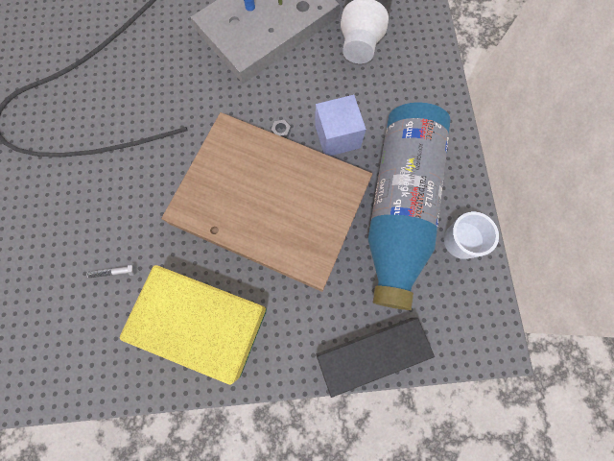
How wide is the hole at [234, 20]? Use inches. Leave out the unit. 0.4
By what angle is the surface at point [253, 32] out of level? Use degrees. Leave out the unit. 0
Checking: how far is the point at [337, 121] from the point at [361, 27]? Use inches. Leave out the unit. 3.9
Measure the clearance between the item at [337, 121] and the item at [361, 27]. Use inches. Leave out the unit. 2.1
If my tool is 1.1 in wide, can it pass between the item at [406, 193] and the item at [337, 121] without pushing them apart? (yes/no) No
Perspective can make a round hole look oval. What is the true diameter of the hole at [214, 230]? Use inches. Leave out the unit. 0.3
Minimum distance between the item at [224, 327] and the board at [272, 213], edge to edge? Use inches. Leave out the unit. 1.2
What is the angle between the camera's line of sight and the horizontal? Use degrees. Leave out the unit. 76
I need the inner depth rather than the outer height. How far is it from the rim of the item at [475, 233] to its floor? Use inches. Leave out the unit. 0.8
